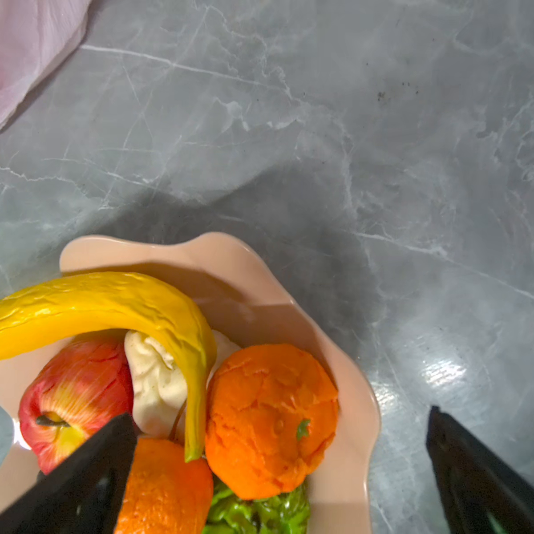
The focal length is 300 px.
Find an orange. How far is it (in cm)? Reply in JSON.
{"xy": [273, 392], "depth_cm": 13.0}
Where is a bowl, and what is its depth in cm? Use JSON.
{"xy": [211, 265], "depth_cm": 17.5}
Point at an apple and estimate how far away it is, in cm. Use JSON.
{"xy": [80, 392], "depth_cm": 15.9}
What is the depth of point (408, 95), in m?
0.199
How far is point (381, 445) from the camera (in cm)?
19.8
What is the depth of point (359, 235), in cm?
20.4
